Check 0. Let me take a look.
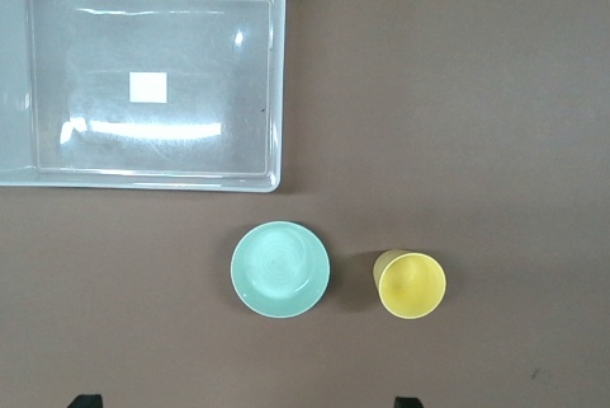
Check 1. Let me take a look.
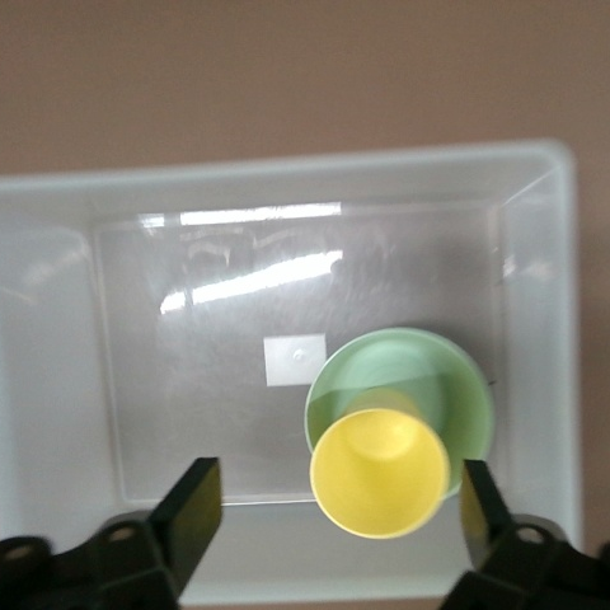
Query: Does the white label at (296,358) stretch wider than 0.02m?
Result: Yes
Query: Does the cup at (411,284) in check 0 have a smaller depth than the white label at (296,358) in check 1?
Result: No
